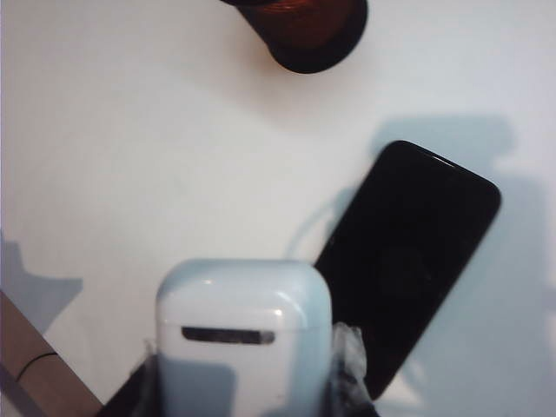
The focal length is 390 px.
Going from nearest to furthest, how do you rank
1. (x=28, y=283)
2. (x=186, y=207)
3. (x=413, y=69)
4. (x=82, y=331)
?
(x=413, y=69), (x=186, y=207), (x=82, y=331), (x=28, y=283)

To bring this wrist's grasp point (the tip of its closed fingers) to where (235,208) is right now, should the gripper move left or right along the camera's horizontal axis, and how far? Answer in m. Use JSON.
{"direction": "left", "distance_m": 0.029}

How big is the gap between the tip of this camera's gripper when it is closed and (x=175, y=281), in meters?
0.026

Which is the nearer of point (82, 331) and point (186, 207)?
point (186, 207)

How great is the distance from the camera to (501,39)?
0.857 feet

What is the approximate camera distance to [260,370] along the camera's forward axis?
0.090 m

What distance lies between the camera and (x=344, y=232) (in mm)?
277

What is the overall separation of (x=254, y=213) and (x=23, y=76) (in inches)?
12.58

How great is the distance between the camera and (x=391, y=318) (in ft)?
0.854

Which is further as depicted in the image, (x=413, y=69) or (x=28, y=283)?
(x=28, y=283)

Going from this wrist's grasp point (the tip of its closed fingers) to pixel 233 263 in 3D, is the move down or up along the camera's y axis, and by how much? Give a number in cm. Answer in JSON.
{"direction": "up", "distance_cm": 2.3}

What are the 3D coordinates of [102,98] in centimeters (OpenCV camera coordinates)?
(-17.5, -10.5, 38.5)

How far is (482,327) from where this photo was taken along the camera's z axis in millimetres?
250

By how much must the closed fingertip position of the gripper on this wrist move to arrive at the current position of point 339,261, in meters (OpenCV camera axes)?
(0.048, 0.001, 0.181)

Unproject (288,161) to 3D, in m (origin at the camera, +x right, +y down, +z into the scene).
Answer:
(0.005, -0.036, 0.308)

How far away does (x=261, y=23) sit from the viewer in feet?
0.823

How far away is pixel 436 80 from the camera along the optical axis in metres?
0.274

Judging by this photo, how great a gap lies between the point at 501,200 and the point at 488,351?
9.5cm

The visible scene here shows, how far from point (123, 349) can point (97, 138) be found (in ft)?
0.649

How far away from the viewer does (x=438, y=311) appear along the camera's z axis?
0.260m

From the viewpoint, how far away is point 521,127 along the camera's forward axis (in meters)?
0.252

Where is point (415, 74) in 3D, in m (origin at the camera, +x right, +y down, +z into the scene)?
(0.093, -0.094, 0.279)

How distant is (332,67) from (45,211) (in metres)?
0.312

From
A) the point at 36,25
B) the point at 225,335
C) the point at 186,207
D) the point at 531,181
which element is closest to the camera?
the point at 225,335

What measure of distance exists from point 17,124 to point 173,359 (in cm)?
44.0

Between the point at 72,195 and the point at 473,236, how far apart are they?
35.4 centimetres

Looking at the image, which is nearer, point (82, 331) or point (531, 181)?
point (531, 181)
